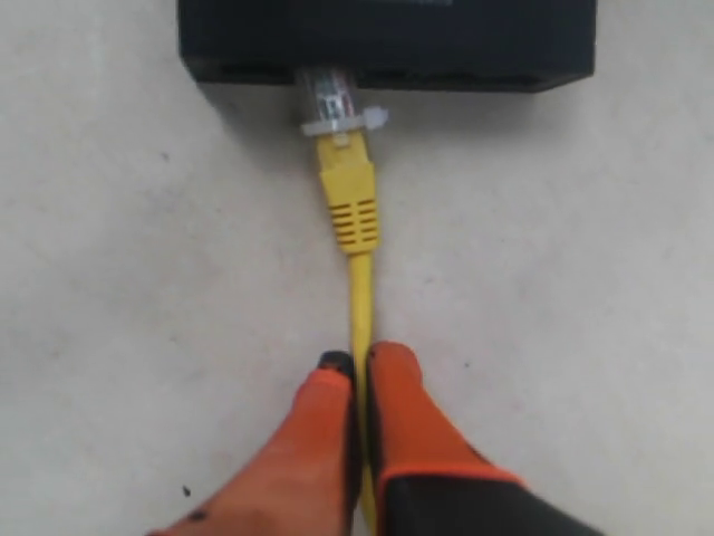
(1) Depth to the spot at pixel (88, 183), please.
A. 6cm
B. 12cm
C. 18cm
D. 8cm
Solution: B. 12cm
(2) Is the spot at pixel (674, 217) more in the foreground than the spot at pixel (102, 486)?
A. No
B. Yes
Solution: A. No
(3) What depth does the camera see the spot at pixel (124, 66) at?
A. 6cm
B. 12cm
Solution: B. 12cm
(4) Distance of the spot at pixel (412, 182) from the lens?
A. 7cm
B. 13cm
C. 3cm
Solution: B. 13cm
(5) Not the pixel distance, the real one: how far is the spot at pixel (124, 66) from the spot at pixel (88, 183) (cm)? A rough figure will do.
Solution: 3cm
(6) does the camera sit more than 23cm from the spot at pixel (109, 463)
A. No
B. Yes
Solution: A. No
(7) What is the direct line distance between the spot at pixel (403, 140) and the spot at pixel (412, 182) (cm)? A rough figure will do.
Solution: 1cm
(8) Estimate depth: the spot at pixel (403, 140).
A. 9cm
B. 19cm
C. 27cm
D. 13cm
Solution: D. 13cm
